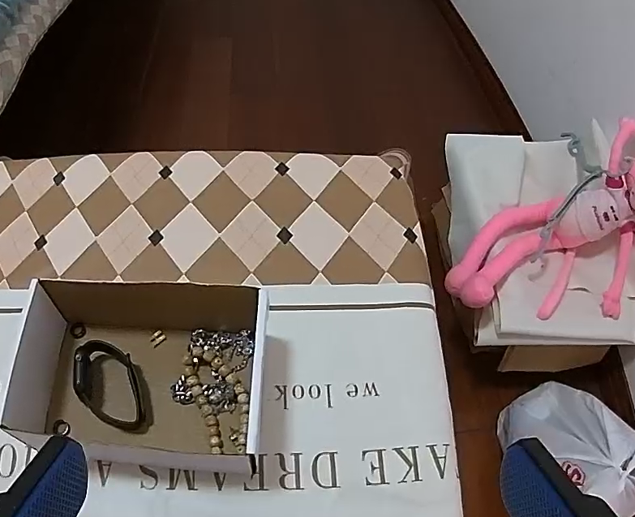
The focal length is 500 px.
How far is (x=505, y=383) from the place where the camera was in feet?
2.910

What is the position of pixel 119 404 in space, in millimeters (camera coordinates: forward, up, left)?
(359, -113, 155)

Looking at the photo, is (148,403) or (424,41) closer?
(148,403)

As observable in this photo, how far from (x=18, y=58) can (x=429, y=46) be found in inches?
49.18

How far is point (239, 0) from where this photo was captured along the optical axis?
159.6 cm

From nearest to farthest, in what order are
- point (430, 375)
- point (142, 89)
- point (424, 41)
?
1. point (430, 375)
2. point (142, 89)
3. point (424, 41)

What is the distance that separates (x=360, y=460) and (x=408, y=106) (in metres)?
1.138

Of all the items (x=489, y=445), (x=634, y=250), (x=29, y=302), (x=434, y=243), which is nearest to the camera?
(x=29, y=302)

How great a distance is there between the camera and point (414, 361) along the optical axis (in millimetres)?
406

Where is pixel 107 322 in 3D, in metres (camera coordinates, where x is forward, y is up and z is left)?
(0.389, -0.052, 0.175)

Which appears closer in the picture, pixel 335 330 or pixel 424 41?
pixel 335 330

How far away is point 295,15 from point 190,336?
145.5 cm

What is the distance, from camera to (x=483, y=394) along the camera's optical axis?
0.869m

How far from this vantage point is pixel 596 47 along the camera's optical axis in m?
0.842

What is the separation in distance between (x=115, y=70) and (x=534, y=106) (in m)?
1.161

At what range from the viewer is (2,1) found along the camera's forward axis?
0.586 metres

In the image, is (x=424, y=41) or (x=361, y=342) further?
(x=424, y=41)

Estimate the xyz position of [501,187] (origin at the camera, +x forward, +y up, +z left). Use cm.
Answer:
(87.0, 13.3, -33.7)

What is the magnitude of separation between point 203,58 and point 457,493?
1358 mm

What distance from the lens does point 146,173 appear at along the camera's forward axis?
49.8cm

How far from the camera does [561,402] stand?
0.743m

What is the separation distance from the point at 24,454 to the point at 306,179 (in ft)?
1.209

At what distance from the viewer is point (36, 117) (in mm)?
1199
